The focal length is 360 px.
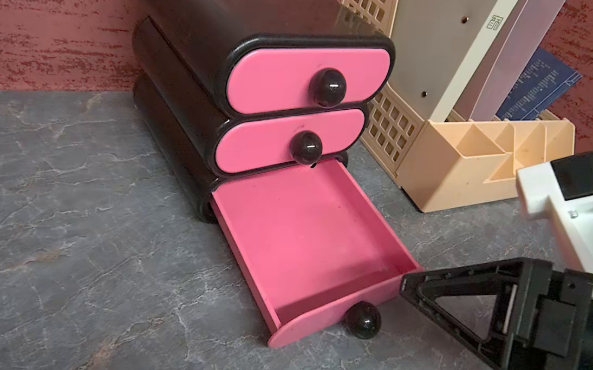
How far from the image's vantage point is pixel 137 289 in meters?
0.299

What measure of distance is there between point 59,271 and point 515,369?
1.117ft

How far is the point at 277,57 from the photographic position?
0.941 feet

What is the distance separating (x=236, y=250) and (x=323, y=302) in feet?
0.310

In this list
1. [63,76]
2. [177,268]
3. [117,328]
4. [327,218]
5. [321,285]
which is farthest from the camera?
[63,76]

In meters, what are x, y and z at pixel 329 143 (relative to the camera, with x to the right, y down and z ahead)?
(0.034, -0.040, 0.398)

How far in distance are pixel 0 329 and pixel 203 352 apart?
14.7 cm

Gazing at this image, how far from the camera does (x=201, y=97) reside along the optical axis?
31.9cm

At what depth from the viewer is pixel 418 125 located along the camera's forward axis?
0.497m

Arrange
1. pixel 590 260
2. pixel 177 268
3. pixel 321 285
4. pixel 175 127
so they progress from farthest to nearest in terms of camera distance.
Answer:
1. pixel 175 127
2. pixel 321 285
3. pixel 177 268
4. pixel 590 260

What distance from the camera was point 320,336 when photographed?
321mm

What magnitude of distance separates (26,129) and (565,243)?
508 millimetres

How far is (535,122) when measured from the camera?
1.952 feet

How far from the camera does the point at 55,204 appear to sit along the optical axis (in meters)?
0.335

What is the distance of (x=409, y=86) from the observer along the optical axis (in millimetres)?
517

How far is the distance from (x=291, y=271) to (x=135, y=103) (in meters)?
0.310

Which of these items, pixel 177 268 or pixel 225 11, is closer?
pixel 225 11

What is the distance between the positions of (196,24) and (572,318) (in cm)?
30.3

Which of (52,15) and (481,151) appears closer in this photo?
(52,15)

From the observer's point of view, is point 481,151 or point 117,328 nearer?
point 117,328

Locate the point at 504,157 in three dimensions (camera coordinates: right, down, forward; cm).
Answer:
(26.5, -3.0, 49.0)

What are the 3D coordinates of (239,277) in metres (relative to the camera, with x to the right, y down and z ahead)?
(-0.055, 0.084, 0.340)

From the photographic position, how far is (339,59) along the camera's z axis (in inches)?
12.88
